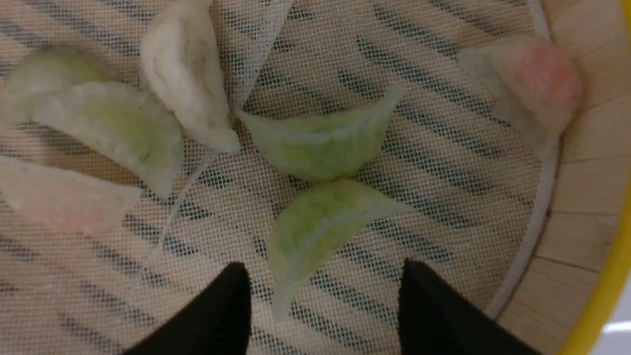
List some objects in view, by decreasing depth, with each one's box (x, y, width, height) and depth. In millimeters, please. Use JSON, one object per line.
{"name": "beige mesh cloth", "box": [0, 0, 556, 355], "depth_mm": 161}
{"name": "green dumpling", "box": [235, 84, 170, 98], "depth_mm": 151}
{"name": "green dumpling", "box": [0, 47, 117, 81], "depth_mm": 151}
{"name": "green dumpling", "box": [267, 178, 148, 143], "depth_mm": 149}
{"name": "pink dumpling", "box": [491, 35, 92, 92], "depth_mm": 149}
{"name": "green dumpling", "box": [34, 82, 150, 116], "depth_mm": 146}
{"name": "white dumpling", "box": [140, 0, 101, 152], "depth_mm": 145}

